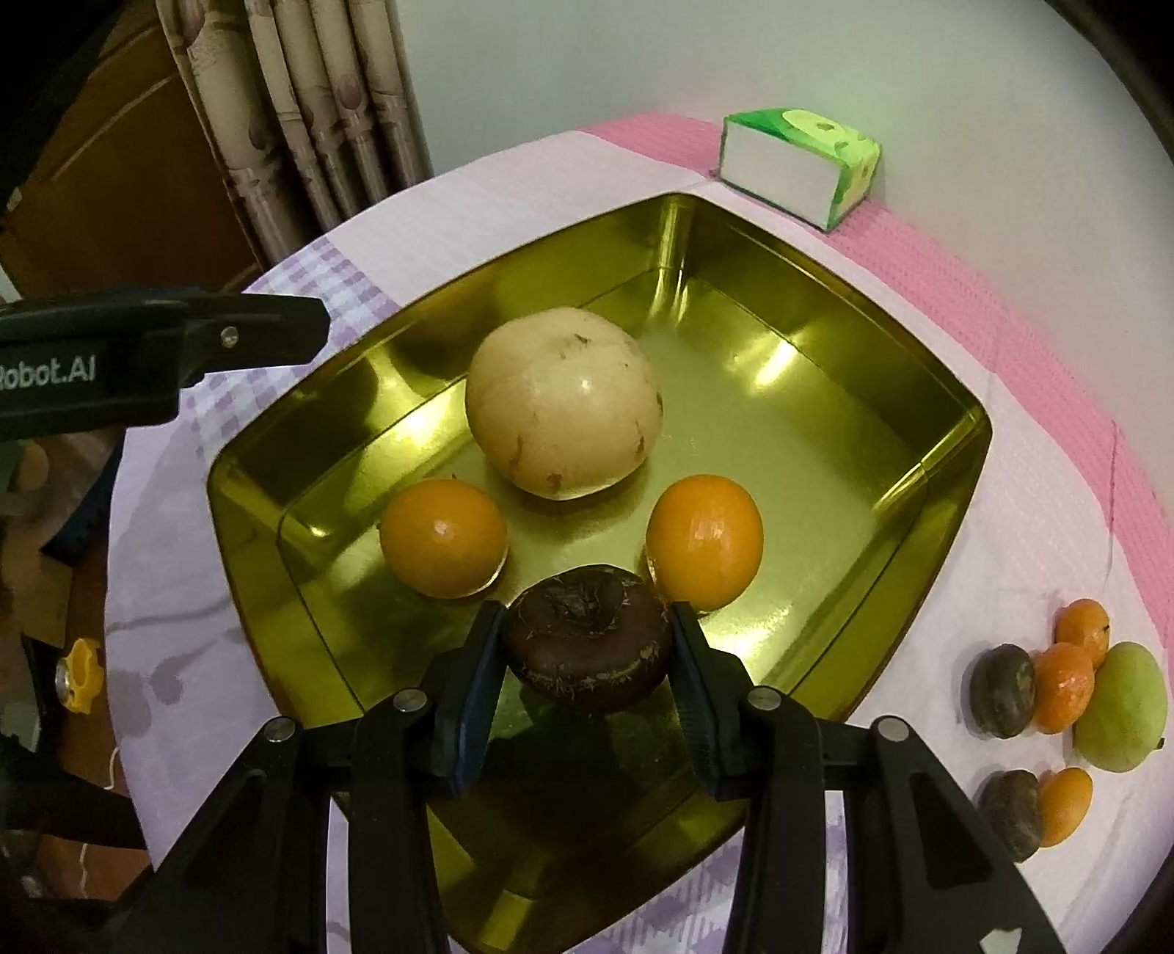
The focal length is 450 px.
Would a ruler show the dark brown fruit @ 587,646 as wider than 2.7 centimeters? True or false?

true

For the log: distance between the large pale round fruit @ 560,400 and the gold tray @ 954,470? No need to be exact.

~15 centimeters

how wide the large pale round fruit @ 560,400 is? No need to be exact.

~6 centimeters

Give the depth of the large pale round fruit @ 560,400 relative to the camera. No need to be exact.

~12 centimeters

